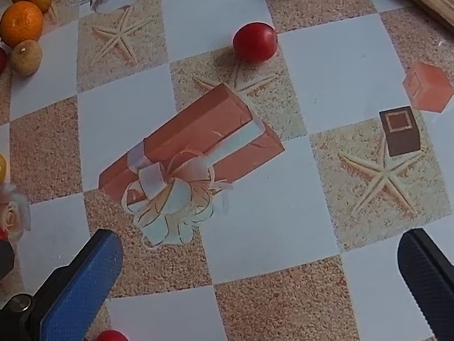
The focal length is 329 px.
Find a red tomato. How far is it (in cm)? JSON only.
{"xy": [255, 41], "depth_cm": 16.9}
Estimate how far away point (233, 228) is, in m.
0.162
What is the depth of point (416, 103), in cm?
17.0
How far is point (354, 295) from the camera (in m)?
0.148
